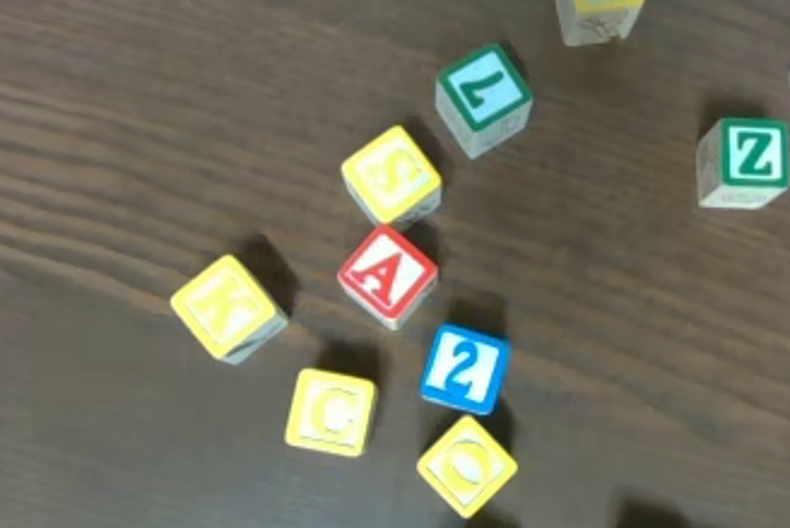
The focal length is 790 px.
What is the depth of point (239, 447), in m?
0.328
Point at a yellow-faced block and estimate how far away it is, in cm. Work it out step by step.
Position in the image: (468, 468)
Edges: (440, 439), (494, 493)
Size in pixels = sqrt((494 - 440)^2 + (493 - 439)^2) = 76 px
Real size: about 3.0 cm
Depth = focal length * real size / size in pixels = 790 * 3.0 / 76 = 31.2 cm
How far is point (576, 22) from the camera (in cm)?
33.3
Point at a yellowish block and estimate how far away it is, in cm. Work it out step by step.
Position in the image: (227, 312)
Edges: (200, 275), (257, 347)
Size in pixels = sqrt((257 - 200)^2 + (347 - 275)^2) = 92 px
Real size: about 3.5 cm
Depth = focal length * real size / size in pixels = 790 * 3.5 / 92 = 30.1 cm
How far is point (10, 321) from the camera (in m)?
0.323
